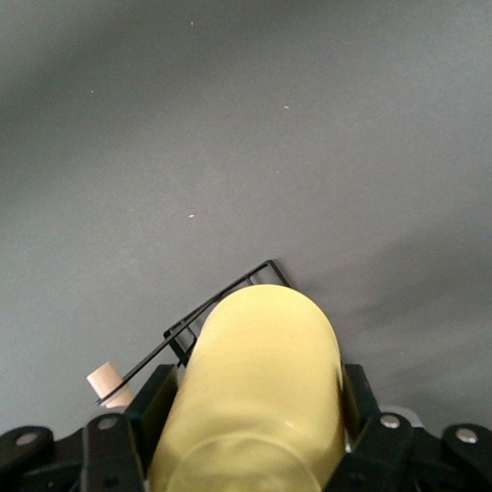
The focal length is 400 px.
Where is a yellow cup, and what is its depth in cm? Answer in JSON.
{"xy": [255, 422], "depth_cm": 10.8}
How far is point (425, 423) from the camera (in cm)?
36.3
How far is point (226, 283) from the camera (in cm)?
37.6
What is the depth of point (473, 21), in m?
0.304
